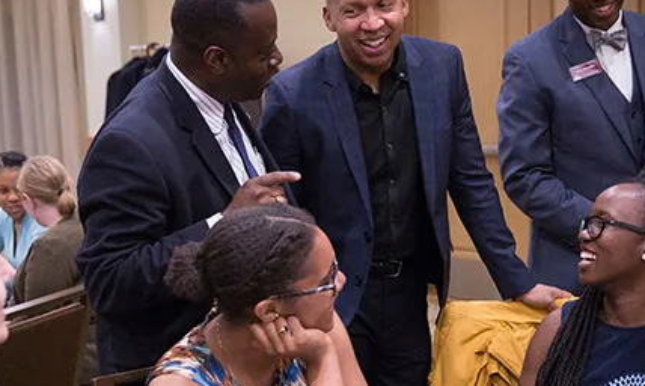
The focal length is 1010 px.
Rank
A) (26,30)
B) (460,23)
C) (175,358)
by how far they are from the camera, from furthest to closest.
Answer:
1. (26,30)
2. (460,23)
3. (175,358)

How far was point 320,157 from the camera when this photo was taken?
2.45 meters

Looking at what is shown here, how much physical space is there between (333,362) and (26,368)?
1289 mm

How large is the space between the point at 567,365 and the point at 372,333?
0.60 metres

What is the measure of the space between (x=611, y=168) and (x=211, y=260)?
1294 millimetres

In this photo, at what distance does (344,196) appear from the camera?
2.43 m

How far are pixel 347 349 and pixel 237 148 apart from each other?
579 millimetres

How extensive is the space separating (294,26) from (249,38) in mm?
4484

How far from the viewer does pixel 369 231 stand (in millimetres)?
2413

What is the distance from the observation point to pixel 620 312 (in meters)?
2.05

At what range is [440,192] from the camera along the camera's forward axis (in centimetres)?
249

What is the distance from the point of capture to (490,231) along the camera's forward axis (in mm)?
2549

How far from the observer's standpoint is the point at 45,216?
3733 mm

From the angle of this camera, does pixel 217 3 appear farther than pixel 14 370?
No

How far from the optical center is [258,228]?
164cm

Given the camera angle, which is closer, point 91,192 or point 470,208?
point 91,192

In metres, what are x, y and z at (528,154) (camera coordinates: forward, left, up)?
(2.57, -0.53, 0.10)

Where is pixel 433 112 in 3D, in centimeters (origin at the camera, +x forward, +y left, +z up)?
(248, -27, 20)

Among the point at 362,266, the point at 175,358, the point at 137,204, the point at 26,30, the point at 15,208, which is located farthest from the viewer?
the point at 26,30

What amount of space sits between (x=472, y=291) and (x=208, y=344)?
4409mm

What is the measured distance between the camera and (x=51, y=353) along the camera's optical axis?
2.75m

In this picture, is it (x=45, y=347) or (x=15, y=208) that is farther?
(x=15, y=208)

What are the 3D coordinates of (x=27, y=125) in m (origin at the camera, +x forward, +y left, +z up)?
(7.89, 2.28, 0.52)
